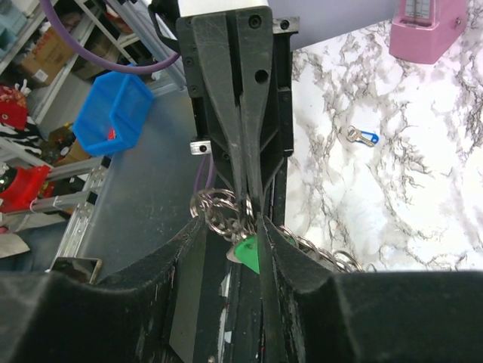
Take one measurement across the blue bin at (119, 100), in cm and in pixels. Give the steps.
Physical size: about 18.3 cm
Edge pixels: (84, 103), (142, 126)
Size in the image = sqrt((142 - 84)^2 + (126 - 103)^2) = 62 px
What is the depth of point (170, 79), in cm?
93.0
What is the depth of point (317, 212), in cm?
49.5
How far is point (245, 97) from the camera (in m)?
0.172
